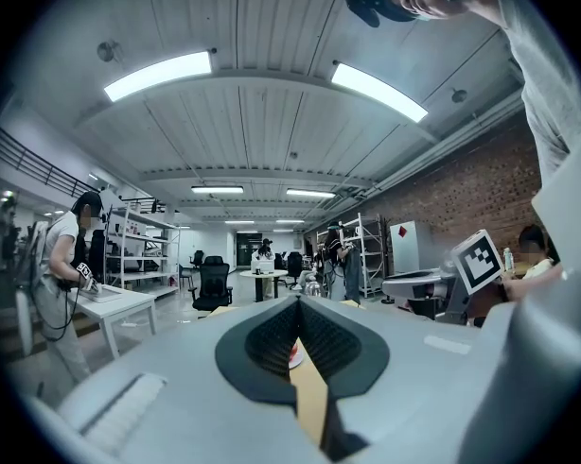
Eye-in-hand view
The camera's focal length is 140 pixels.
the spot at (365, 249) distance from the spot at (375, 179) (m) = 1.908
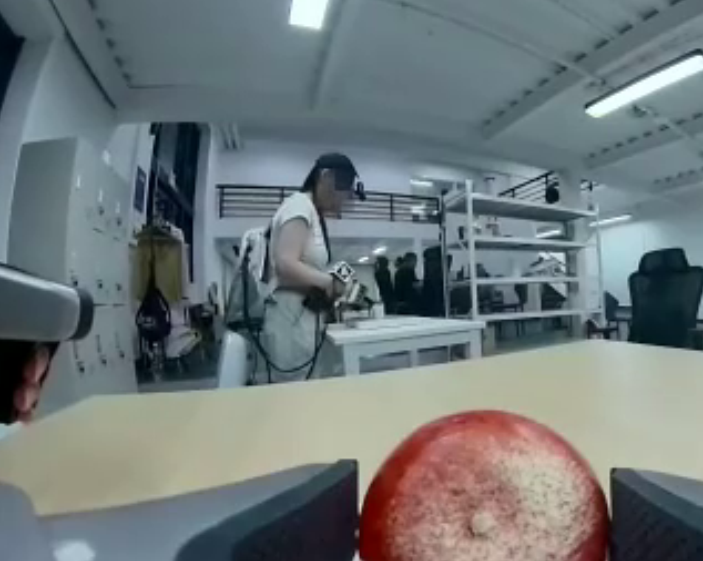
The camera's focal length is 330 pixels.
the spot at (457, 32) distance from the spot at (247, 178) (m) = 6.697
